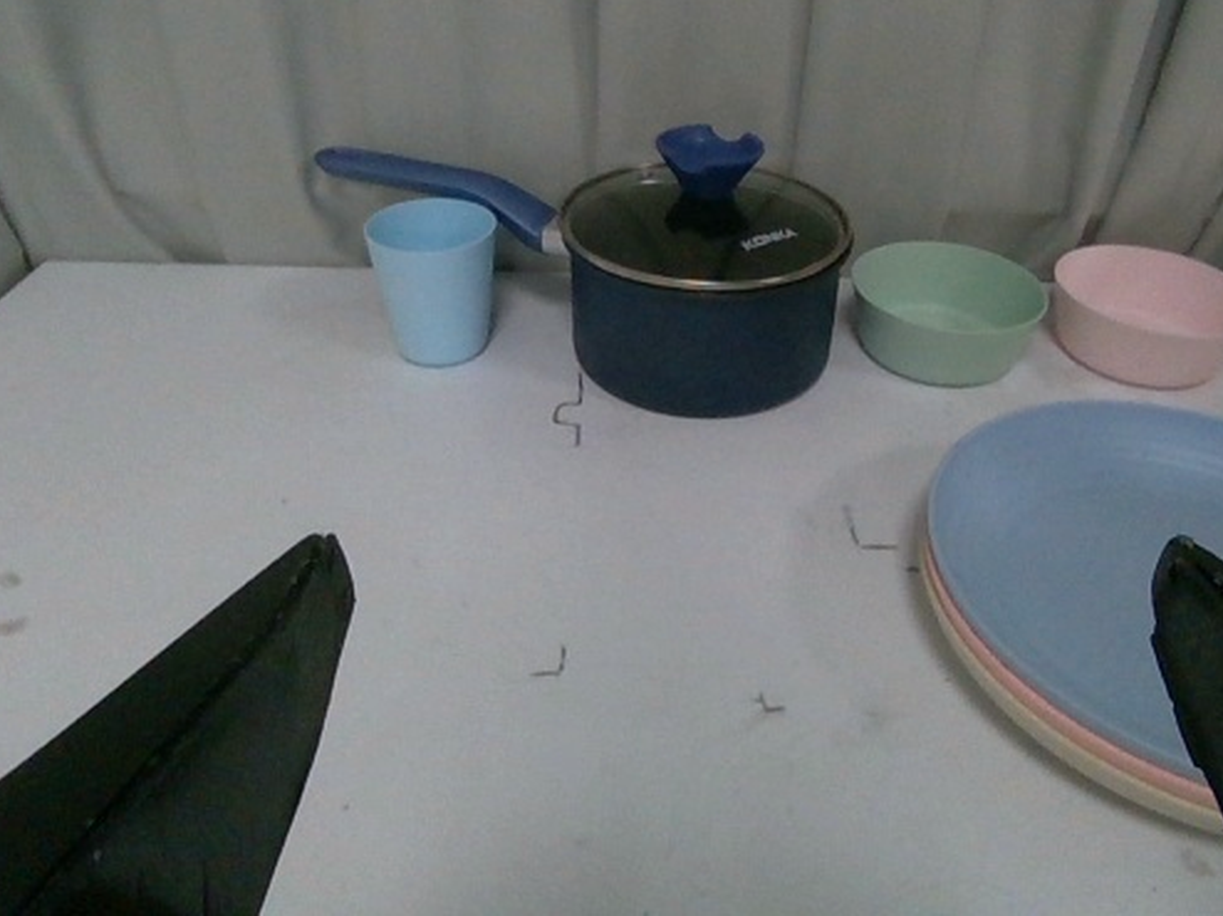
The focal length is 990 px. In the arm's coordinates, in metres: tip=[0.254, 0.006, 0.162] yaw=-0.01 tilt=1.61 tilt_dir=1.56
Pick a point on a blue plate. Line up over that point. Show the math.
Blue plate: pixel (1055, 506)
Where the gripper would land: below the image
Gap right in the image ≈ 0.206 m
Gap up in the image ≈ 0.311 m
Image right, in the arm's axes = (cos(yaw), sin(yaw)) = (cos(-0.01), sin(-0.01)) = (1.000, -0.010)
Image up, in the arm's axes = (-sin(yaw), cos(yaw)) = (0.010, 1.000)
Move = gap right × image right + gap up × image up = 0.206 × (1.000, -0.010) + 0.311 × (0.010, 1.000) = (0.209, 0.309) m
New position = tip + move = (0.254, 0.006) + (0.209, 0.309) = (0.463, 0.315) m
Distance to move = √(0.209² + 0.309²) = 0.373 m
Lined up before the move (within 0.02 m)? 0.373 ≥ 0.02, so no
